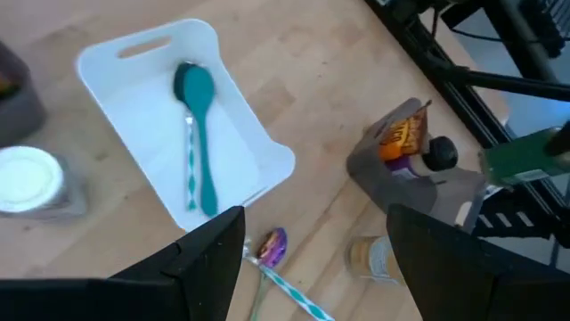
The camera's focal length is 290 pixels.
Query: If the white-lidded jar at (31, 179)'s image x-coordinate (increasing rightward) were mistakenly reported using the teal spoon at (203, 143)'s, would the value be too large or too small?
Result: too large
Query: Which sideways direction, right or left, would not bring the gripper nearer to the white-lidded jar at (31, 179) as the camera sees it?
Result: right
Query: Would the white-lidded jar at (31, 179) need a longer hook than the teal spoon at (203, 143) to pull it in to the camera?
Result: no
